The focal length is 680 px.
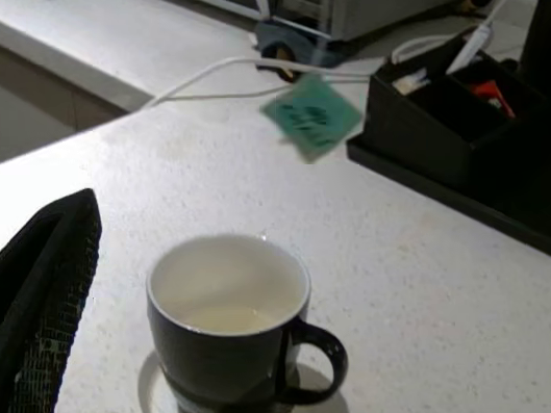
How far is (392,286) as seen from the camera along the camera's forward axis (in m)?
0.526

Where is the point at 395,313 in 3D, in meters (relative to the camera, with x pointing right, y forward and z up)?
(0.090, 0.499, -0.080)

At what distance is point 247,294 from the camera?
408 millimetres

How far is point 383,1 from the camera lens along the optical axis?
866 mm

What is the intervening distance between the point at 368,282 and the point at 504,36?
0.613 metres

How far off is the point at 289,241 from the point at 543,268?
0.210m

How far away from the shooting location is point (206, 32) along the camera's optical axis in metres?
0.924

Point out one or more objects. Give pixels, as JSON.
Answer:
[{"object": "black cup", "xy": [231, 332]}]

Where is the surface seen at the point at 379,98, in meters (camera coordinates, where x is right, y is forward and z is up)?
(0.095, 0.613, 0.096)

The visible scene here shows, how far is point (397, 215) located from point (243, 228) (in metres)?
0.139

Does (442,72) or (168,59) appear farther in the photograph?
(168,59)

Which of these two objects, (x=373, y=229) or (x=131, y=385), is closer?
(x=131, y=385)

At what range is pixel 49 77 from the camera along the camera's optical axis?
94.5cm

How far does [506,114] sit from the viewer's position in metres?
0.622

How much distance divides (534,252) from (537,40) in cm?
23.9

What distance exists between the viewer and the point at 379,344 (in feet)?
1.548

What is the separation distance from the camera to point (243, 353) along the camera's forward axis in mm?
354

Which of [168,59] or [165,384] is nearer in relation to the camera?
[165,384]
